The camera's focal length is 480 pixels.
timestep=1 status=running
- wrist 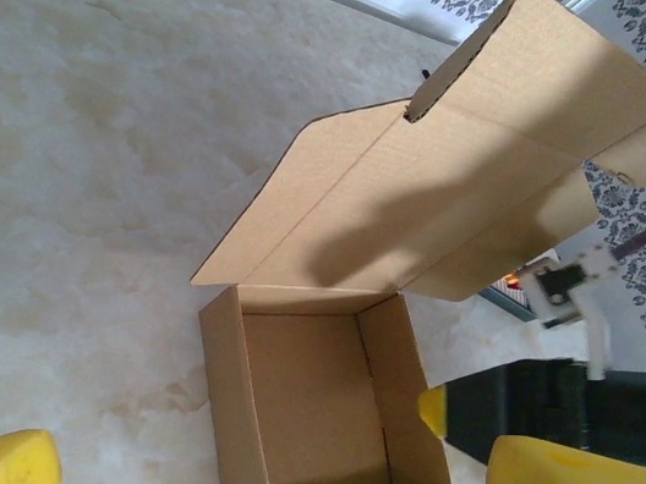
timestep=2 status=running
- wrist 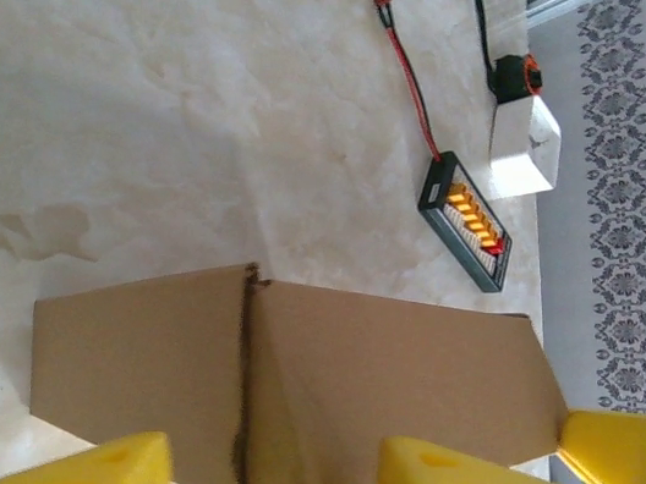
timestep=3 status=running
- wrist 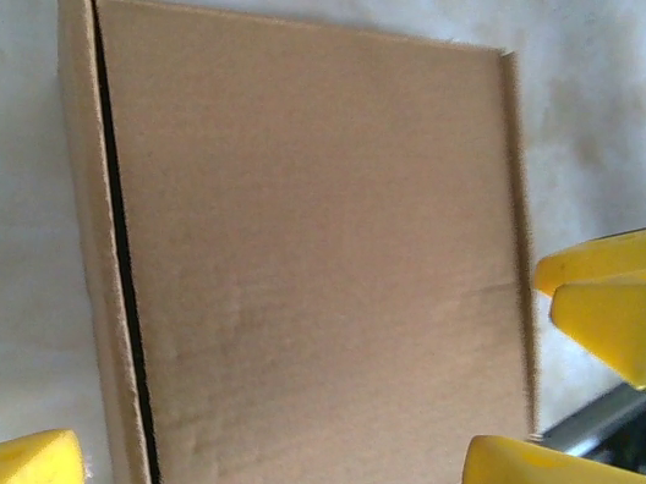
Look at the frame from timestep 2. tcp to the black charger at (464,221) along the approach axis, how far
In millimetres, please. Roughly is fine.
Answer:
356 mm
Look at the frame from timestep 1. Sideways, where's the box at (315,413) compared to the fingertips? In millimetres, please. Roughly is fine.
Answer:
right: 31 mm
